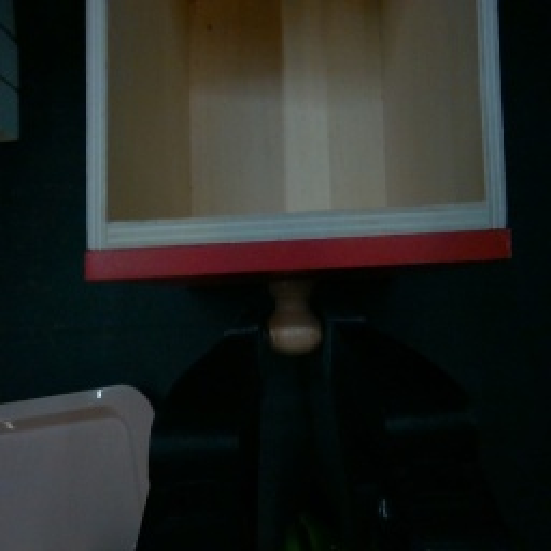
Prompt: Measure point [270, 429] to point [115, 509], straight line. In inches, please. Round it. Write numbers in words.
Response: three inches

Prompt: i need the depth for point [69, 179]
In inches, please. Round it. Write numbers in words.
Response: seven inches

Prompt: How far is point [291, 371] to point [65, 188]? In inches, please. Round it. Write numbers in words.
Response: five inches

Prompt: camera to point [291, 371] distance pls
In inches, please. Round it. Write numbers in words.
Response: six inches

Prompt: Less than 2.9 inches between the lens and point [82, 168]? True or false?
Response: false

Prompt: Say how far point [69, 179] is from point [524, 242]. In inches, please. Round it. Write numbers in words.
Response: nine inches

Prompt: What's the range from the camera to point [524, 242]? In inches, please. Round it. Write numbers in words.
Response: six inches

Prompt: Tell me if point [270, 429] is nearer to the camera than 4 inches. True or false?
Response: false

